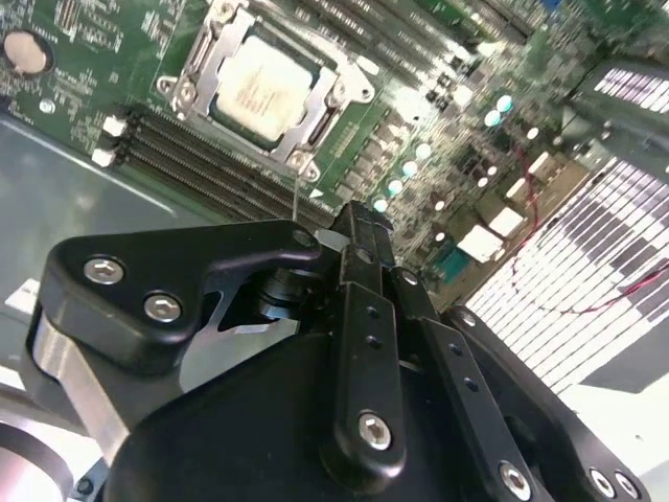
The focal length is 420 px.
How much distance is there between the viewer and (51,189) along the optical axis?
0.216 meters

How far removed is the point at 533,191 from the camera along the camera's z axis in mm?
240

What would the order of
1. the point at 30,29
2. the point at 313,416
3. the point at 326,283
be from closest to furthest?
the point at 313,416
the point at 326,283
the point at 30,29

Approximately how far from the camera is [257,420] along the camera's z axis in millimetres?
63

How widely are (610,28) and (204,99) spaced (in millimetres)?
198

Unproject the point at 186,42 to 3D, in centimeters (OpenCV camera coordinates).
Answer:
(-7.6, -10.8, 21.5)

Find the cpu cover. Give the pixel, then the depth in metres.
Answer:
(325, 113), 0.230 metres

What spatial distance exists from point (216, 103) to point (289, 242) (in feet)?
0.489

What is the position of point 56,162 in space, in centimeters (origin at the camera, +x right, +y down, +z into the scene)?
(-15.5, -4.9, 23.1)

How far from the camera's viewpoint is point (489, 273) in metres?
0.247

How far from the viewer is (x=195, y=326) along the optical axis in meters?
0.072

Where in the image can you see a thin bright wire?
[296, 198]

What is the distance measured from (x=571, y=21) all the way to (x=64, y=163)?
0.283m

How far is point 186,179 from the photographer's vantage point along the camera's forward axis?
25.2 centimetres

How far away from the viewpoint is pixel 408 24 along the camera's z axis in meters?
0.209

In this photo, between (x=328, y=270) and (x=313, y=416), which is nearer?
(x=313, y=416)

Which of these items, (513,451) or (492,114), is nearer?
(513,451)

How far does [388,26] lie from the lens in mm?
209

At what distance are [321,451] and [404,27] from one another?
0.209 m
